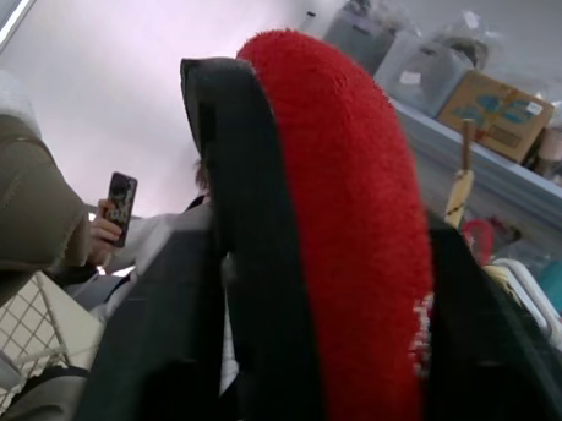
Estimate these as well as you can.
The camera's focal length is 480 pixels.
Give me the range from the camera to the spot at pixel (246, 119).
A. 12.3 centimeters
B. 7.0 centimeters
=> B
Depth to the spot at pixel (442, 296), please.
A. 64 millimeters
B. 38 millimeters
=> A
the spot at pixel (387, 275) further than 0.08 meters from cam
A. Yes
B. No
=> B
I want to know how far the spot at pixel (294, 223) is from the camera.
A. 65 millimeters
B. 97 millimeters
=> A
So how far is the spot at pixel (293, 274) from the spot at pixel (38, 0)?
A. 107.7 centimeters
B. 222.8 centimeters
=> A
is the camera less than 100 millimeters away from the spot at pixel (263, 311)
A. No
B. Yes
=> B
